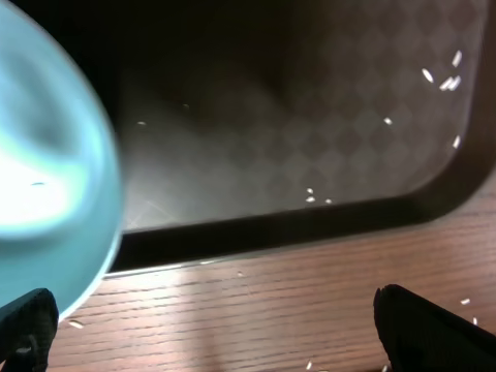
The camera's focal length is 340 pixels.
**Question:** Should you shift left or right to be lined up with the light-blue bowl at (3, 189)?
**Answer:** Left for the light-blue bowl at (3, 189).

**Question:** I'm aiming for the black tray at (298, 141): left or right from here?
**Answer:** right

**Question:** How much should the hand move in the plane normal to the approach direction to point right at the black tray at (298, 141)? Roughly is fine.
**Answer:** It's 4 centimeters to the right and 2 centimeters up in the gripper's frame.

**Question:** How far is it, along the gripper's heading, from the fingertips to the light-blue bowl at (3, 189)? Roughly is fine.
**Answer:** 6 centimeters or so.

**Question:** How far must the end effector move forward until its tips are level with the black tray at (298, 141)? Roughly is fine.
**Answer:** About 8 centimeters along the axis.

